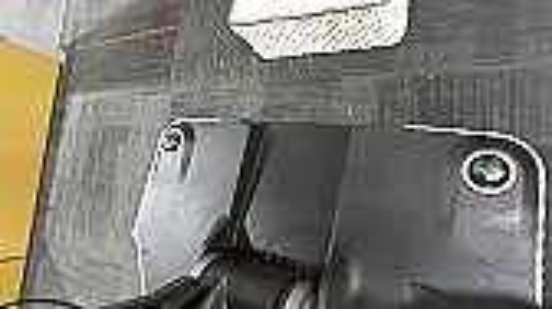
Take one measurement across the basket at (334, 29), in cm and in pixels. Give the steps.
True span ≈ 40.5 cm
Opposite edges: (231, 29), (405, 29)
Apparent span = 405 - 231 = 174 px
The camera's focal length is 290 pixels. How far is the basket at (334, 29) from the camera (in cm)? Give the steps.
Distance = focal length × true span / apparent span = 290 × 40.5 / 174 = 67.5 cm
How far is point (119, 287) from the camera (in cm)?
102.1
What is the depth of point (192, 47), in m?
1.001
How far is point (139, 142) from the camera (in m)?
1.067
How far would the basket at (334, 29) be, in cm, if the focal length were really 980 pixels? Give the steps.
Distance = focal length × true span / apparent span = 980 × 40.5 / 174 = 228.1 cm
